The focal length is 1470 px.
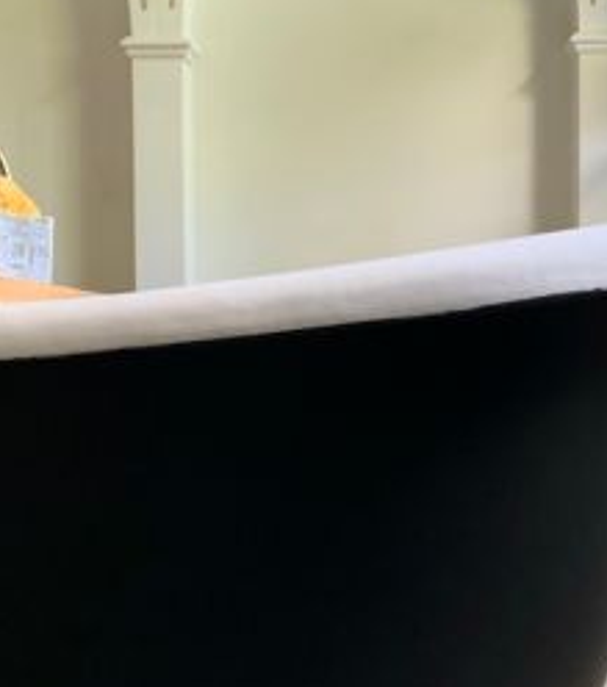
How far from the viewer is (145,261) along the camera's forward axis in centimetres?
203

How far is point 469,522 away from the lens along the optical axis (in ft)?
2.90

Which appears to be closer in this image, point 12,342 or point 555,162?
point 12,342

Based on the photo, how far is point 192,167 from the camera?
2089 millimetres

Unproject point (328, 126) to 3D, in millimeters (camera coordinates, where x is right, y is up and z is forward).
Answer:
(35, 296, 2087)

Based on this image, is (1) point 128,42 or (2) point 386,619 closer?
(2) point 386,619

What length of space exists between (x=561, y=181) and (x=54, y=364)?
1370mm

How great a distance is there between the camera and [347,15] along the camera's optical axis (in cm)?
210

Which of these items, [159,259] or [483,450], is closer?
[483,450]

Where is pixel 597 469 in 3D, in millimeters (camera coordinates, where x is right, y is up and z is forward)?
(186, -80, 929)

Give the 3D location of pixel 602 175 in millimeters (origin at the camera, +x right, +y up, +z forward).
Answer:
(398, 220, 1993)

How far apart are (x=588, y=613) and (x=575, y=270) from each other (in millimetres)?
275

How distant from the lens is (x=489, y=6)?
210cm

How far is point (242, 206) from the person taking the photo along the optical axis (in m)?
2.09

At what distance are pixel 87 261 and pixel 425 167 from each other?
1.61ft

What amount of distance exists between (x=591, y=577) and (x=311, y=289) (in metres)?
0.31

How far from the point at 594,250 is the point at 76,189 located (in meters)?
1.41

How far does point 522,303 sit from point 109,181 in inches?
54.0

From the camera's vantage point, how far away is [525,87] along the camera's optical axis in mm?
2084

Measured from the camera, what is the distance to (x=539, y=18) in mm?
2094

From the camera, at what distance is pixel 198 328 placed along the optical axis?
0.79m
